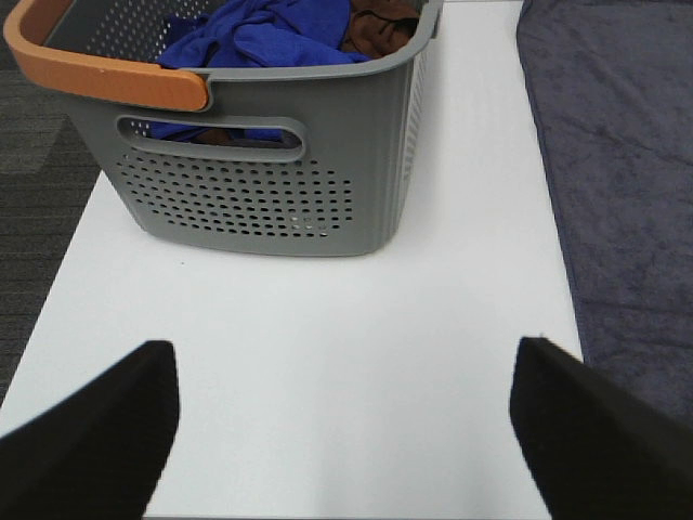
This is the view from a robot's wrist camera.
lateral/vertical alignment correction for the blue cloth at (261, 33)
7.1 cm left / 7.2 cm up
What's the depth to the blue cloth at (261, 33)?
About 49.9 cm
